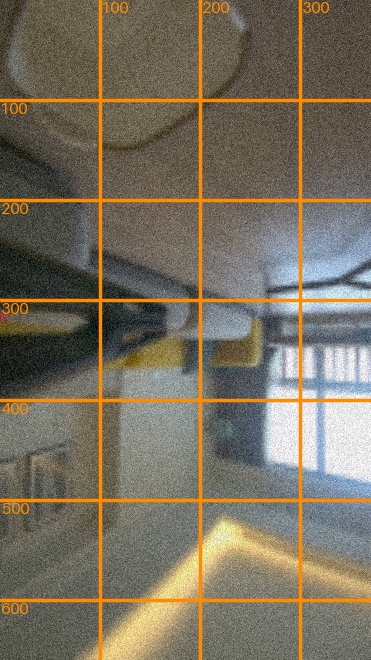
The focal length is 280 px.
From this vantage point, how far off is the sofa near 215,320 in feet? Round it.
7
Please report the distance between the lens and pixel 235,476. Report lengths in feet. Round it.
13
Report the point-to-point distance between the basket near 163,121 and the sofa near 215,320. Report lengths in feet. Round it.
6
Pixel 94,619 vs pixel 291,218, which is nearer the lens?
pixel 291,218
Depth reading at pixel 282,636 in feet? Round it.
6
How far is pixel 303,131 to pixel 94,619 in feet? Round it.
10
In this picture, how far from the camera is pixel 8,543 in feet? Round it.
8
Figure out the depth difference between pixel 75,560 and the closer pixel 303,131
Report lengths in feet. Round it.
6
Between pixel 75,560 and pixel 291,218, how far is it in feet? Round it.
10
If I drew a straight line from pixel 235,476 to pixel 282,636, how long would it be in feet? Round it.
7
